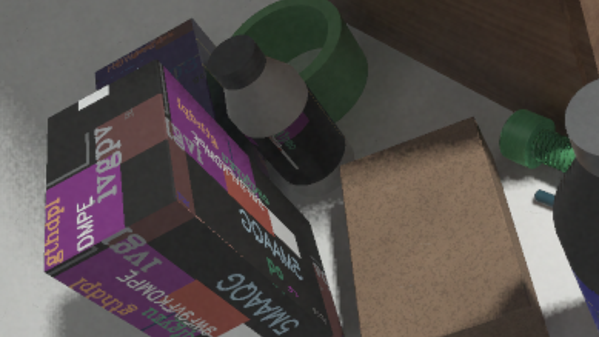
Input: Depth estimate for pixel x=70, y=231, please. Answer in cm. Format: JSON
Output: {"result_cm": 31.6}
Input: Depth of pixel x=467, y=265 from the viewer in cm? Format: JSON
Output: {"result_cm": 35.7}
Input: I need to know if pixel x=322, y=19 is closer than 20 cm to the camera. Format: JSON
Output: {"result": false}
Input: Can you tell me which is farther away, pixel x=182, y=114 or pixel x=290, y=77? Format: JSON
Output: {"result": "pixel x=290, y=77"}
Input: Give me the range from the camera to pixel x=253, y=210. Answer in cm. Format: JSON
Output: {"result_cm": 38.1}
Input: How far is pixel x=550, y=222 from where the picture was taken in cm? Format: JSON
Output: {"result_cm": 39.6}
